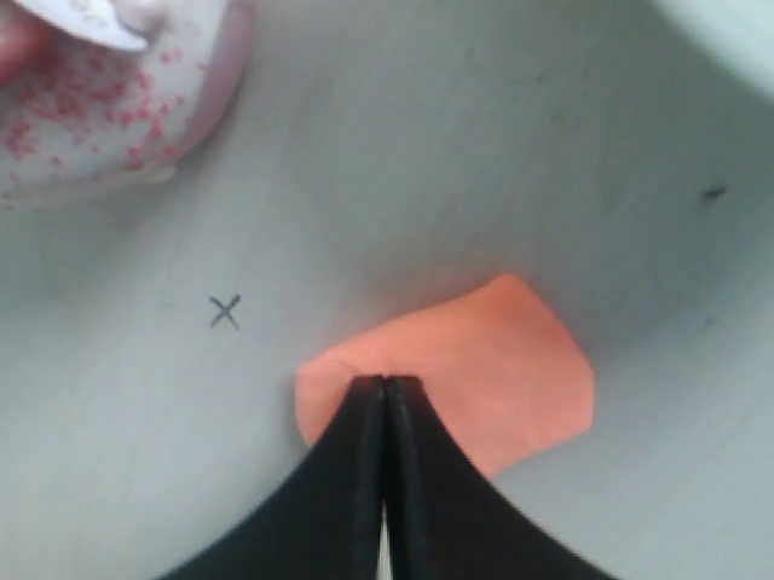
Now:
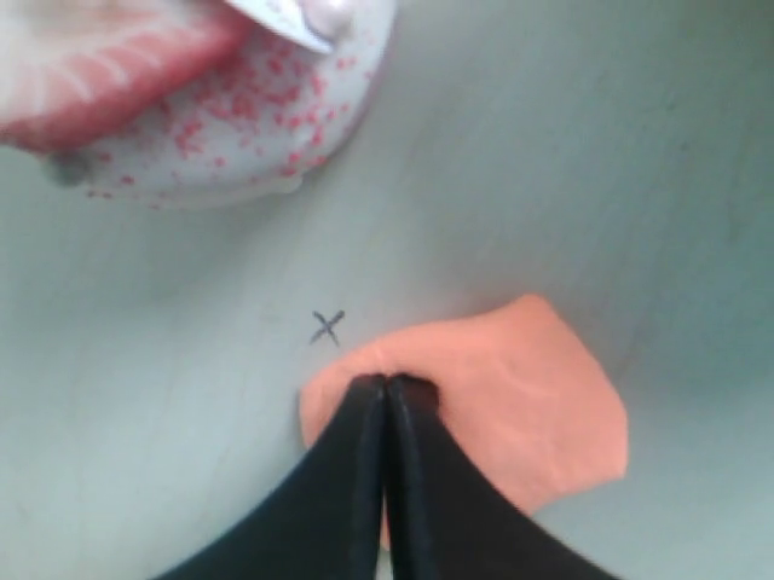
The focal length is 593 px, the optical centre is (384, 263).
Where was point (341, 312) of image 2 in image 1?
[237, 296]
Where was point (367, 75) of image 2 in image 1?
[199, 66]
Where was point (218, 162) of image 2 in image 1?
[54, 161]
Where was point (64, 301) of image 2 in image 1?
out of view
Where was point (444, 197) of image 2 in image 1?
[327, 178]
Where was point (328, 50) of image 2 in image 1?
[141, 45]
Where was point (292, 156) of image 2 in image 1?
[131, 151]
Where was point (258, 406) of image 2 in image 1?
[164, 392]
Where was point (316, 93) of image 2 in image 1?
[144, 88]
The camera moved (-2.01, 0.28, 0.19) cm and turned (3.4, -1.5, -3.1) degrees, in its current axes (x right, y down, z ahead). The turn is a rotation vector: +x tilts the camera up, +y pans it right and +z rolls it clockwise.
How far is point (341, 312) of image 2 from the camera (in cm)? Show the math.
In image 1: (237, 296)
Lens distortion: small
Without the rotation = (237, 296) rotated by (-3.4, 1.5, 3.1) degrees = (250, 324)
Parallax in x = 250 - 341 = -91 px
Pixels from centre = 250 - 384 = -134 px
Depth = (focal length * move right - pixels from centre * move ahead) / parallax = (593 * (-2.01) - (-134) * 0.19) / (-91) = (-1191.93 - (-25.46)) / (-91) = -1166.47 / (-91) = 12.8 cm
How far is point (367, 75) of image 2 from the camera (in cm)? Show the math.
In image 1: (199, 66)
Lens distortion: small
Without the rotation = (199, 66) rotated by (-3.4, 1.5, 3.1) degrees = (229, 97)
Parallax in x = 229 - 367 = -138 px
Pixels from centre = 229 - 384 = -155 px
Depth = (focal length * move right - pixels from centre * move ahead) / parallax = (593 * (-2.01) - (-155) * 0.19) / (-138) = (-1191.93 - (-29.45)) / (-138) = -1162.48 / (-138) = 8.4 cm
